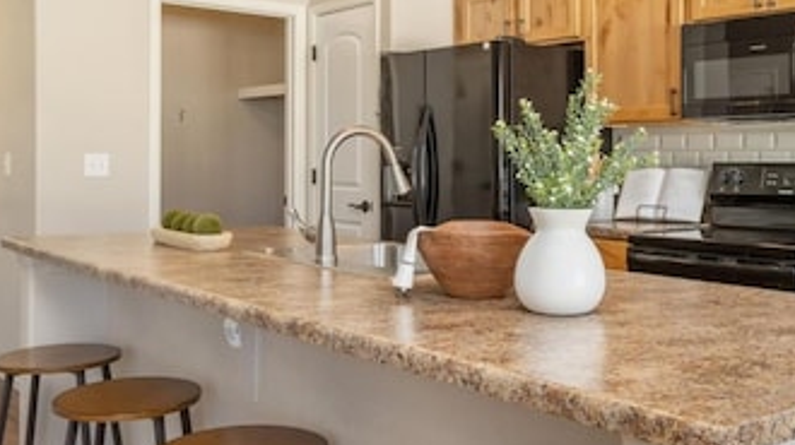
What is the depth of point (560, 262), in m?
1.53
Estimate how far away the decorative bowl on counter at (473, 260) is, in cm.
171.1
